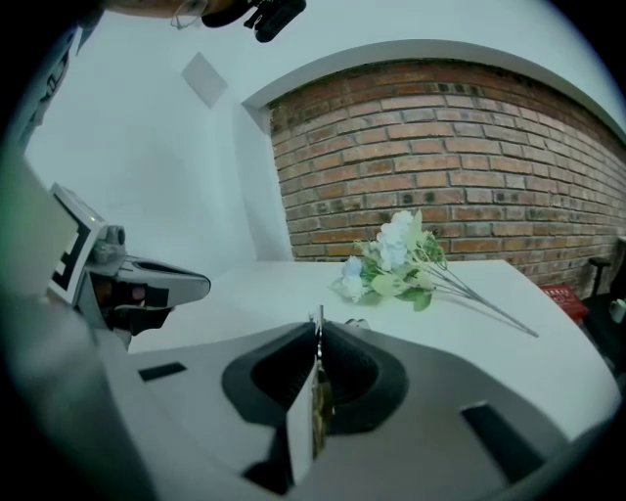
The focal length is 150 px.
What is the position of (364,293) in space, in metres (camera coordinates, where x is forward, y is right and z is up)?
(0.195, 0.066, -0.059)

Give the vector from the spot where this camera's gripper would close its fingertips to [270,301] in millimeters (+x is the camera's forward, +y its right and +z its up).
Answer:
(160, -80, -45)

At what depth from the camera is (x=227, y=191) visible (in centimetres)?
49.3

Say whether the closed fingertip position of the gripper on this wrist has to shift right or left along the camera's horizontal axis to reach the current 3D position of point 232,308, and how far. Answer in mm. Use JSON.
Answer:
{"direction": "left", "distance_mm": 158}

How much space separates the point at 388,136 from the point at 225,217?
0.680 metres

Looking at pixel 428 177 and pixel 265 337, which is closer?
pixel 265 337

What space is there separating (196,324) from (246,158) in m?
0.566

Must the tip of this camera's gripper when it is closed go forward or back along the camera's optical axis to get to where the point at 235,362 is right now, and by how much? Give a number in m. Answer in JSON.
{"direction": "back", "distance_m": 0.056}

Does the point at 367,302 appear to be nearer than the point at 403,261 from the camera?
No

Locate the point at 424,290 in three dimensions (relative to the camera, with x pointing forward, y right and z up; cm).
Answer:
(18.8, 16.1, -5.9)

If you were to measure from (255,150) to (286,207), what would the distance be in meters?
0.283

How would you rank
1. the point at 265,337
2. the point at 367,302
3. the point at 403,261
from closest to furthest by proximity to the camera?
the point at 265,337, the point at 403,261, the point at 367,302

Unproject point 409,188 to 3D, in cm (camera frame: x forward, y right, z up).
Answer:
(43.6, 31.9, 21.3)

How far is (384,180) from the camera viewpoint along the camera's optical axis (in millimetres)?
461

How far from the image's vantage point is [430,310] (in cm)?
16.9

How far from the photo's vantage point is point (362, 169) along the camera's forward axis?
0.480m

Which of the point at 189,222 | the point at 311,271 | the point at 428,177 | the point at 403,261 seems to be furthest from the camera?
the point at 189,222

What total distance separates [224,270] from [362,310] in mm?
568

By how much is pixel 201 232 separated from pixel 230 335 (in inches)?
18.00

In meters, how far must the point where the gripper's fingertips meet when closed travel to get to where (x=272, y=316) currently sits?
0.146

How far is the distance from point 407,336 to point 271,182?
2.249 feet

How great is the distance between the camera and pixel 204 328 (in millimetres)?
207

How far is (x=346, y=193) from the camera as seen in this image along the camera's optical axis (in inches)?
20.81

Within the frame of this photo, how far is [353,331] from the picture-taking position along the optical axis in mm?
85

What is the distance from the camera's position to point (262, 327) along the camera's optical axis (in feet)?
0.669

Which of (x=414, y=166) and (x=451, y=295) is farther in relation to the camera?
(x=414, y=166)

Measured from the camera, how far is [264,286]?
0.330 meters
